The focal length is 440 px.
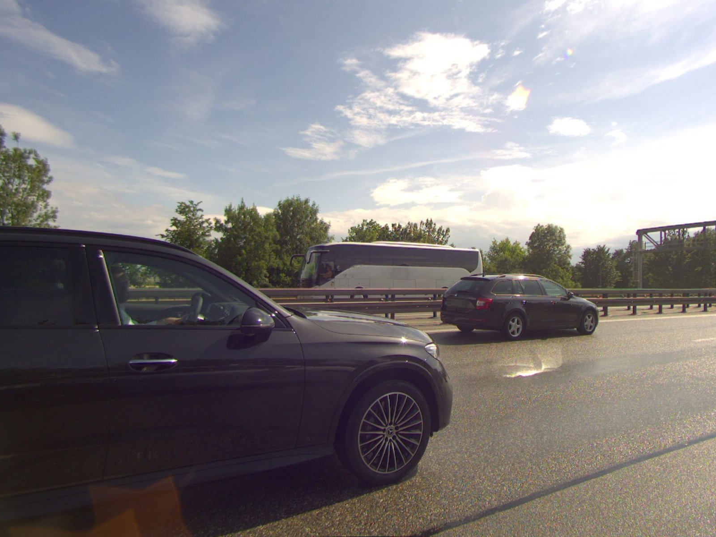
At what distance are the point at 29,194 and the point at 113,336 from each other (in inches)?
1362

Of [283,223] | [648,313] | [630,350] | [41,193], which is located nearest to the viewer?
[630,350]

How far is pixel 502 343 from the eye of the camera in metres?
9.16

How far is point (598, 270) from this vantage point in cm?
6870

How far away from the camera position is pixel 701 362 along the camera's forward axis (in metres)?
7.47

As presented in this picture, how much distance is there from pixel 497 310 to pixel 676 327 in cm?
656

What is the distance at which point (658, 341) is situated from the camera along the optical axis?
31.8 feet

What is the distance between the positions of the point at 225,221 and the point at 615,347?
32.4m

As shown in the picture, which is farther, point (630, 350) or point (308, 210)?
point (308, 210)

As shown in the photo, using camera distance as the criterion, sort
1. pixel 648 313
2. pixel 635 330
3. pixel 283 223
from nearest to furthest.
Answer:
pixel 635 330 → pixel 648 313 → pixel 283 223

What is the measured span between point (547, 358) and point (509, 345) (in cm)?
108

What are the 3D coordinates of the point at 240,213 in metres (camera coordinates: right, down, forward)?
(-9.19, -4.18, 34.94)

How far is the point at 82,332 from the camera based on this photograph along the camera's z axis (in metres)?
3.55

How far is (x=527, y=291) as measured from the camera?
33.6 feet

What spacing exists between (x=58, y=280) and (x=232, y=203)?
34.7m

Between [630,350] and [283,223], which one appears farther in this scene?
[283,223]

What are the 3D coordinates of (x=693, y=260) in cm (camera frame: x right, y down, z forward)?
(5224, -127, 6696)

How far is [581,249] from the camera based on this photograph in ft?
240

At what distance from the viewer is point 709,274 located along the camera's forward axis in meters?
73.4

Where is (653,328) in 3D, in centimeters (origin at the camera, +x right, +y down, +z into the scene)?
(818, 158, 1191)

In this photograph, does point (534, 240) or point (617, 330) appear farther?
point (534, 240)

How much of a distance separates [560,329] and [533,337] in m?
2.15

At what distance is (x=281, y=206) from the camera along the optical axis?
41.6 m
